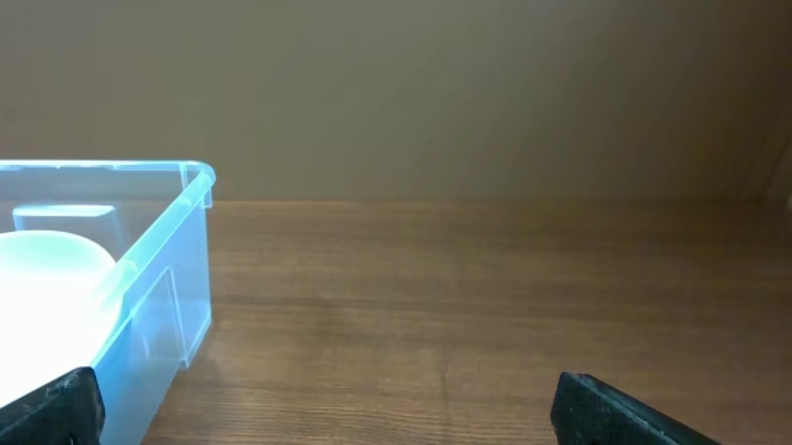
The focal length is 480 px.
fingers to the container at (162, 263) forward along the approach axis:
174 mm.
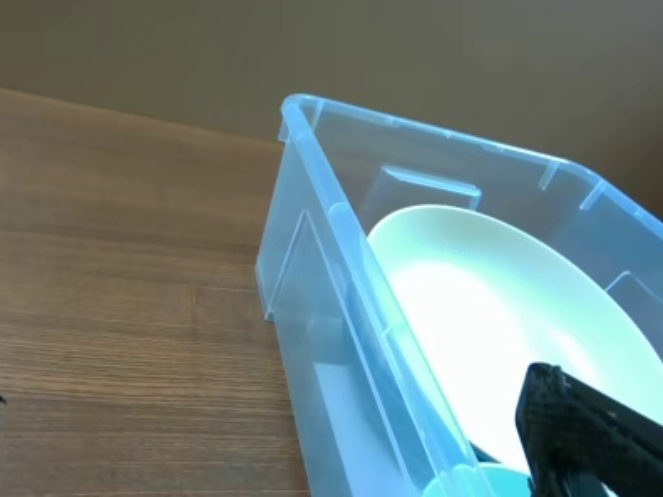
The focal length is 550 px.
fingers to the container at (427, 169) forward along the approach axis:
319 mm.
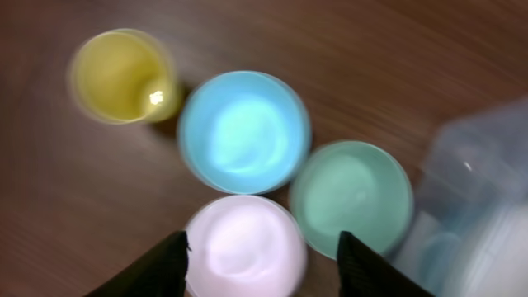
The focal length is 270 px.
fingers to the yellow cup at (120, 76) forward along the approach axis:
190 mm.
